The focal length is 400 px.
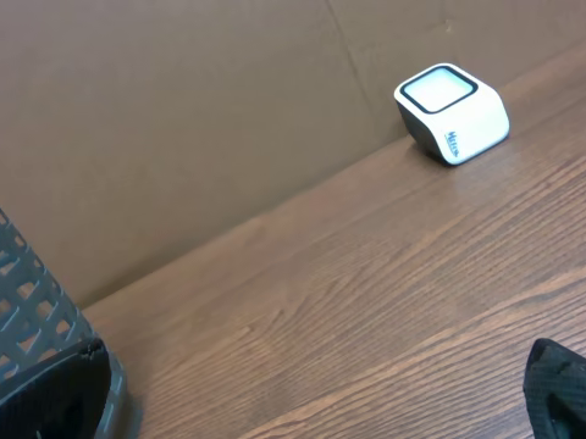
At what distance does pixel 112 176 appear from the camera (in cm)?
61.6

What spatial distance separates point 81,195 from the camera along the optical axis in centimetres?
62.5

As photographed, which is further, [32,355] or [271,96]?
[271,96]

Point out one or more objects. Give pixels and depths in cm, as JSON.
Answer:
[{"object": "scanner", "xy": [451, 115], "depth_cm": 45.1}]

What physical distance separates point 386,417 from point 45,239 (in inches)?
24.08

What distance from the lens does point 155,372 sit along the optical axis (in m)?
0.43

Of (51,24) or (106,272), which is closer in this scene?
(51,24)

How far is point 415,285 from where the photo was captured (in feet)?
1.13

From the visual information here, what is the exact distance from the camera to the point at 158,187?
0.63 metres

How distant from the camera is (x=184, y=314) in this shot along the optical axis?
499 mm

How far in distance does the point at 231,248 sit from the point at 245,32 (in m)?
0.30

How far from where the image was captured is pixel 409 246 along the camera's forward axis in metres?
0.39

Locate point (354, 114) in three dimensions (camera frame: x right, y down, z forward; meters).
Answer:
(0.095, -0.161, 0.603)

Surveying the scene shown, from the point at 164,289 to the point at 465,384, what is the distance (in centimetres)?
44.8

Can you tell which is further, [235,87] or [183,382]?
[235,87]

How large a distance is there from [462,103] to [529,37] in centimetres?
24.3

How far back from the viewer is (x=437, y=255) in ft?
1.18

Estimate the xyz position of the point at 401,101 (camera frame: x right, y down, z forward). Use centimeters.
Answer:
(13.9, -15.1, 50.3)
